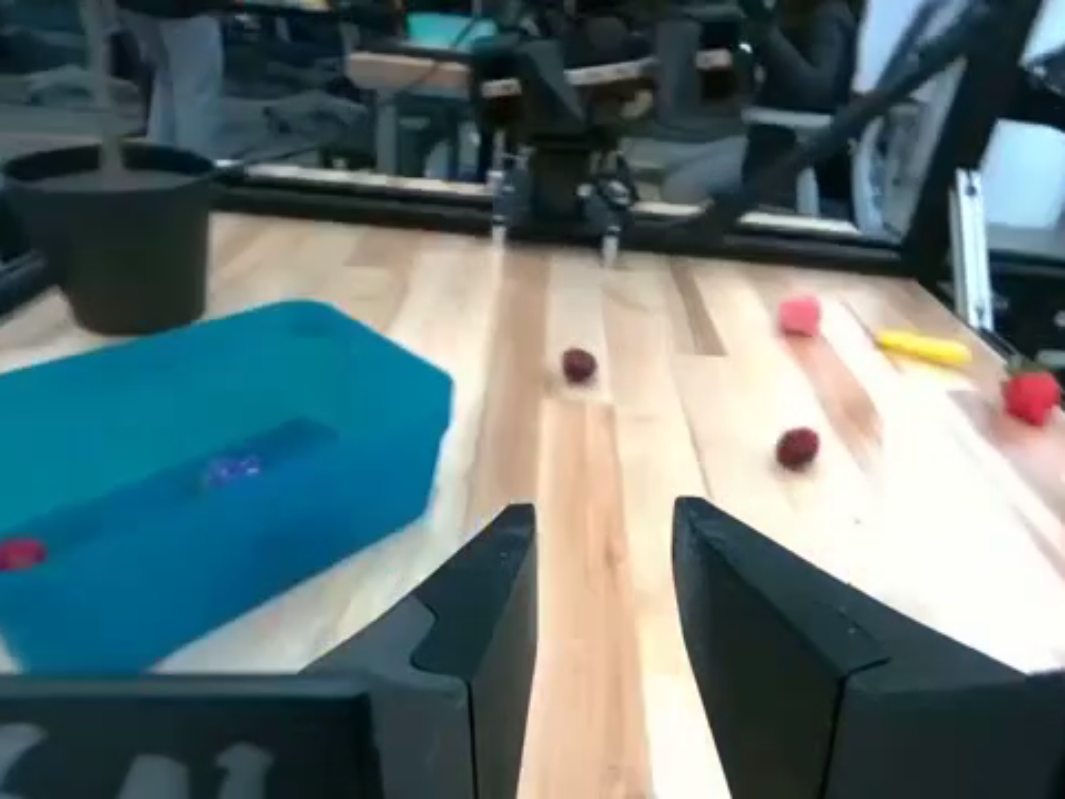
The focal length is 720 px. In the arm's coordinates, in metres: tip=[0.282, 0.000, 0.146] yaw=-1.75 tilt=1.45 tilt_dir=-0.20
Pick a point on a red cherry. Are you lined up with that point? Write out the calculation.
Red cherry: pixel (18, 547)
Where the gripper would land if it went straight down: below the image
Offset right in the image: about -0.204 m
Offset up in the image: about 0.140 m
Image right, in the arm's axes = (cos(yaw), sin(yaw)) = (cos(-1.75), sin(-1.75)) = (-0.178, -0.984)
Image up, in the arm's axes = (-sin(yaw), cos(yaw)) = (0.984, -0.178)
Move = offset right * image right + offset up * image up = -0.204 * (-0.178, -0.984) + 0.140 * (0.984, -0.178) = (0.174, 0.176) m
Target = tip + move = (0.282, 0.000) + (0.174, 0.176) = (0.456, 0.176) m
Length of the move = sqrt(0.174^2 + 0.176^2) = 0.247 m
Lined up (within 0.02 m)? 0.247 >= 0.02, so no
